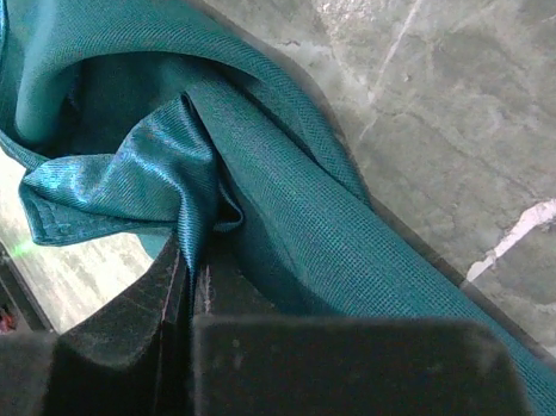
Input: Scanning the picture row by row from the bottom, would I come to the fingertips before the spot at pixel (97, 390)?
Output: no
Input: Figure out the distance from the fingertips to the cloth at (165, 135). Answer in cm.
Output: roughly 3.9 cm
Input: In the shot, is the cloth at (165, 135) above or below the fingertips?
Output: above
